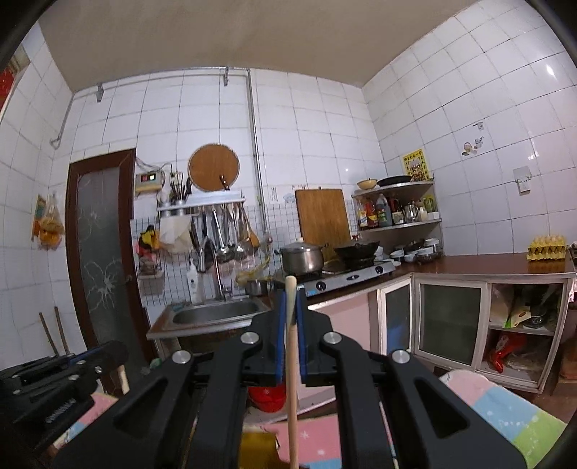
Operator: Find the depth of point x=361, y=201.
(A) 185.1 cm (B) 114.4 cm
Robot: (A) 185.1 cm
Operator: Find the depth of point x=118, y=122.
(A) 199.0 cm (B) 118.9 cm
Robot: (B) 118.9 cm
Operator: Find the depth of point x=181, y=413.
(A) 7.6 cm (B) 4.2 cm
Robot: (B) 4.2 cm
